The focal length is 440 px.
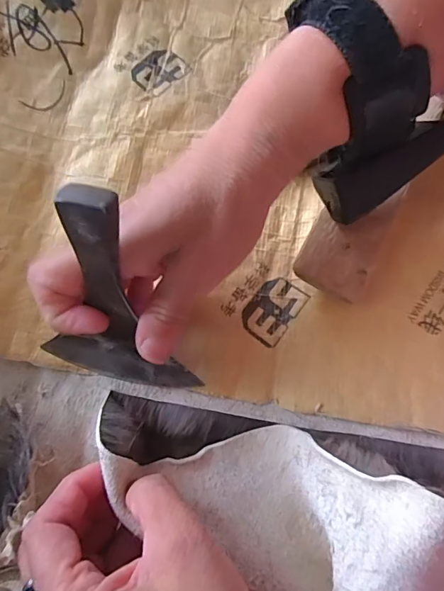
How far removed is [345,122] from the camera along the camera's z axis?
0.195 meters

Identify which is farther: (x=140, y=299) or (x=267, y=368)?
(x=267, y=368)

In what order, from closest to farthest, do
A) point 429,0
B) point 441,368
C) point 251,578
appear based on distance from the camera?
1. point 429,0
2. point 251,578
3. point 441,368

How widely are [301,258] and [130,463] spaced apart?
0.145m

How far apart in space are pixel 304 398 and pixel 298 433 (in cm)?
2.3

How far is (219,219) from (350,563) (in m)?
0.161

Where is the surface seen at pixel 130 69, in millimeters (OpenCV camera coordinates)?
(-65, -160, 308)

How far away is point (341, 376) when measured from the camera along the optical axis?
0.823 ft

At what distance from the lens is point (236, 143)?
0.627 ft

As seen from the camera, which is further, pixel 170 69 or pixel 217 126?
pixel 170 69

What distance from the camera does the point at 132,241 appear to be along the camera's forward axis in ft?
0.614

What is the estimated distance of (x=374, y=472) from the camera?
0.200 m

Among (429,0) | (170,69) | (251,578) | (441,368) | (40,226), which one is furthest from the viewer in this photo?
(170,69)

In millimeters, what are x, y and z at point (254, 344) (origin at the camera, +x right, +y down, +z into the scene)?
(20, 29, 263)

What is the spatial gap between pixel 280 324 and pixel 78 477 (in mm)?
139

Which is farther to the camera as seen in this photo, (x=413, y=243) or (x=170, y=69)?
(x=170, y=69)

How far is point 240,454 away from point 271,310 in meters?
0.086

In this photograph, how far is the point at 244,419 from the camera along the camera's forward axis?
25.3cm

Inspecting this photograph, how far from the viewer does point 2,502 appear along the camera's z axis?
0.216 meters

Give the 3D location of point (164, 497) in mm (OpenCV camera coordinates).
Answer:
(-26, 91, 197)

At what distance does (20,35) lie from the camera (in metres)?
0.300

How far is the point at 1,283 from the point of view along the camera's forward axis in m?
0.264

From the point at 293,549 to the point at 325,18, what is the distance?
9.75 inches
